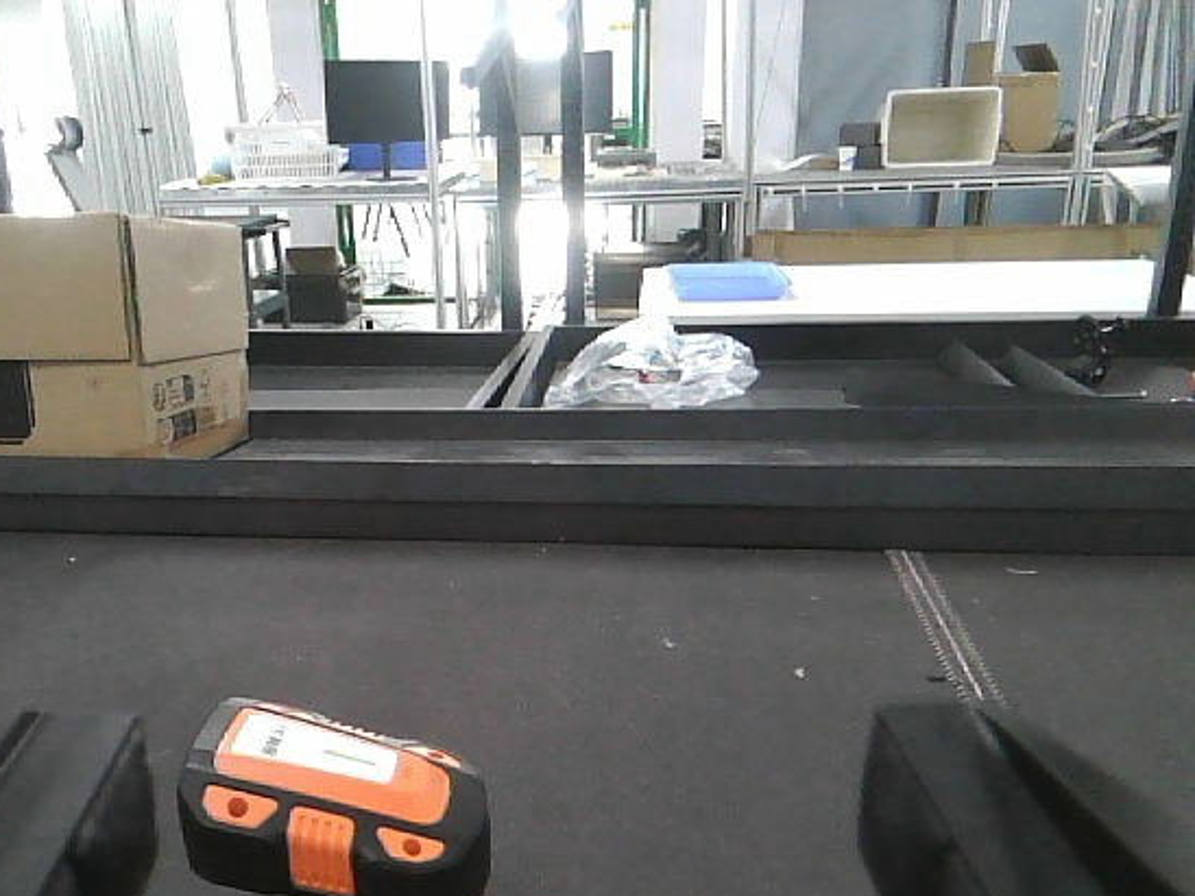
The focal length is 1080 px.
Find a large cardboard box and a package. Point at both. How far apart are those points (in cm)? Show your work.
Large cardboard box: at (83, 336), depth: about 102.3 cm
Package: at (687, 376), depth: about 152.9 cm
Gap in the image plane: about 65.9 cm
Depth gap = 152.9 - 102.3 = 50.6 cm
Total distance = sqrt(gap in the image plane^2 + depth gap^2) = sqrt(65.9^2 + 50.6^2) = 83.1 cm
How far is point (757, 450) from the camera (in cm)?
110.6
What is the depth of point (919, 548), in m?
0.917
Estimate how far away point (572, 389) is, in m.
1.520
